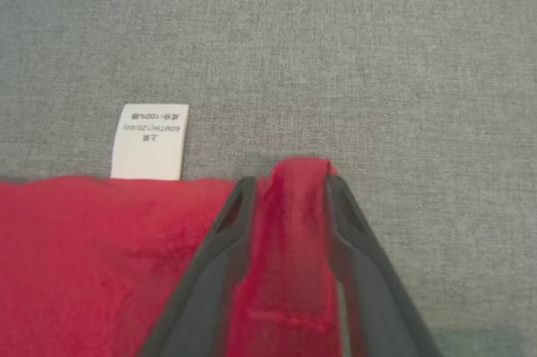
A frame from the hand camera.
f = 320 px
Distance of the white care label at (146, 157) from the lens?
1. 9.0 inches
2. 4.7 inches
2
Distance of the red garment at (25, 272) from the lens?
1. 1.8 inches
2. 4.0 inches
2
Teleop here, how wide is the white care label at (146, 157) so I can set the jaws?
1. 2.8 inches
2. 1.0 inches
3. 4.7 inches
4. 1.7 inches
2
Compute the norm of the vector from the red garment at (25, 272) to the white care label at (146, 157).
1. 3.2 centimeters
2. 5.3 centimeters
2
